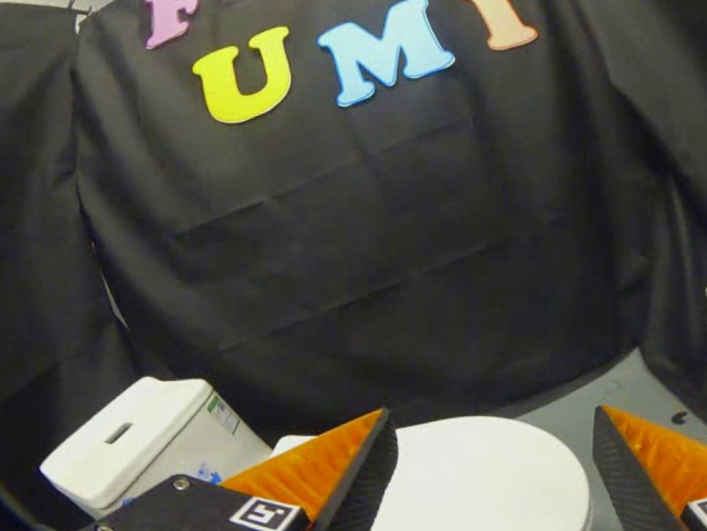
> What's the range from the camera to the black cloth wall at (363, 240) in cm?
113.4 cm.
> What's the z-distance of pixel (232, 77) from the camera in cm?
116.3 cm.
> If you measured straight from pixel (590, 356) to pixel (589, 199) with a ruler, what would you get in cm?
57.0 cm.
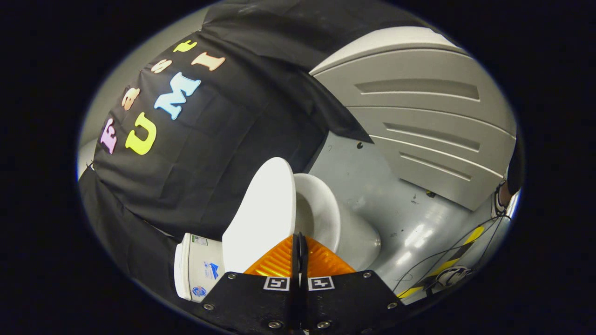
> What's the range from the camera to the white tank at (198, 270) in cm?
27.7 cm.
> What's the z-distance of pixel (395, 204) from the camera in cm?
55.0 cm.
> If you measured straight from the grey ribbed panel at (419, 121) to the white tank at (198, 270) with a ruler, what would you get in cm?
68.0 cm.
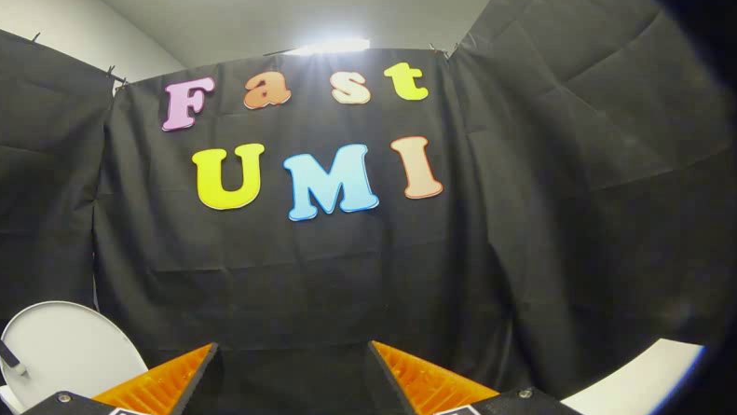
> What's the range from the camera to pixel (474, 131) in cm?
128.8 cm.
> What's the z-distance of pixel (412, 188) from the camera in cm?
126.1 cm.
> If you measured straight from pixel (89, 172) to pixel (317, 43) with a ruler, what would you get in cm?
314.1 cm.
